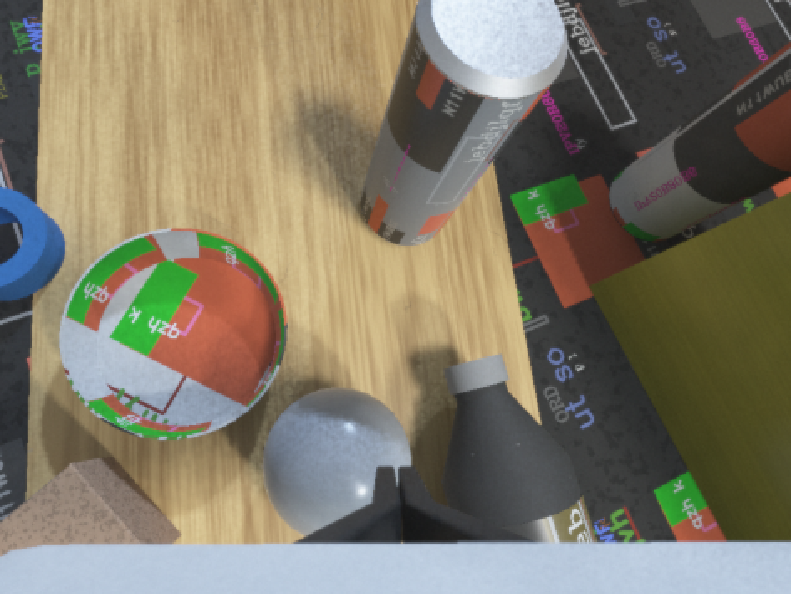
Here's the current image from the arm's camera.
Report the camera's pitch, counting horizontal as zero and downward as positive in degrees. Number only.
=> 70
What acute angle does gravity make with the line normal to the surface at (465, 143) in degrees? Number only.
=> 90
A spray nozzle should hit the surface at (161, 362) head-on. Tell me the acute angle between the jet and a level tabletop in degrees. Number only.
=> 90
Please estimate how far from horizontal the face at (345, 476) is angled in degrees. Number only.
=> 6
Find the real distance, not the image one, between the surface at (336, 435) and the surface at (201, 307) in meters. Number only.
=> 0.11
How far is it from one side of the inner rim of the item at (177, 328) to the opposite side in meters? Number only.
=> 0.10
